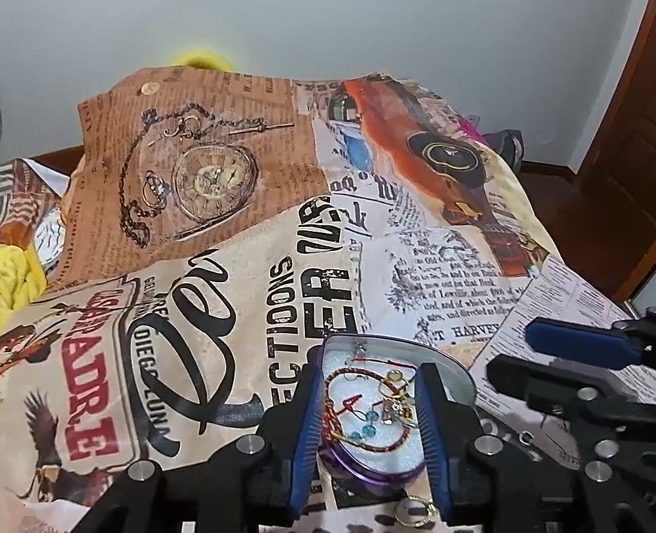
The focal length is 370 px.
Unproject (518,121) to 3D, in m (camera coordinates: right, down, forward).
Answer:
(0.967, -0.771, 1.626)

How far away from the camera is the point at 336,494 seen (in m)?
0.173

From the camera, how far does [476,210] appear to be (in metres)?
0.581

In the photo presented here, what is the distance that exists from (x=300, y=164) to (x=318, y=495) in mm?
406

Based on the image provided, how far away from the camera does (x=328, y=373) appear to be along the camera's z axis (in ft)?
0.700

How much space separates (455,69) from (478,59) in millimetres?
122

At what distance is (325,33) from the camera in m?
1.179

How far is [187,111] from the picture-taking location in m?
0.513

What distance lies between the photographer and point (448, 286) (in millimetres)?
312

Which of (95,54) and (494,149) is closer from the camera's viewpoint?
(95,54)

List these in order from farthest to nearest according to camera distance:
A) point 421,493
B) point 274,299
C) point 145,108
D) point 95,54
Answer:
point 95,54
point 145,108
point 274,299
point 421,493

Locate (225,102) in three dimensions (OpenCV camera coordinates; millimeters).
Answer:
(-172, -266, 545)

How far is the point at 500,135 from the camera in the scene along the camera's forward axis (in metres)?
1.462

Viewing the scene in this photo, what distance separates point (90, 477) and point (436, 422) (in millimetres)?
213

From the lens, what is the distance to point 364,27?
46.67 inches

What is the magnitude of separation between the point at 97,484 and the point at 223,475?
174 millimetres

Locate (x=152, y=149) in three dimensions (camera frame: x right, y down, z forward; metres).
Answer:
(-0.258, -0.170, 0.475)

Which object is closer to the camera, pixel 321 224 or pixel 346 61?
pixel 321 224

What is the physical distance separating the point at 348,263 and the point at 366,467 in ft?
0.594

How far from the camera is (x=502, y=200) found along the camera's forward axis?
0.611 m

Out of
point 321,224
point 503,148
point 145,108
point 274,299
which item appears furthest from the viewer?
point 503,148

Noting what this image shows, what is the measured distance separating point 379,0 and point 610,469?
148.4 cm

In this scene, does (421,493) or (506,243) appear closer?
(421,493)
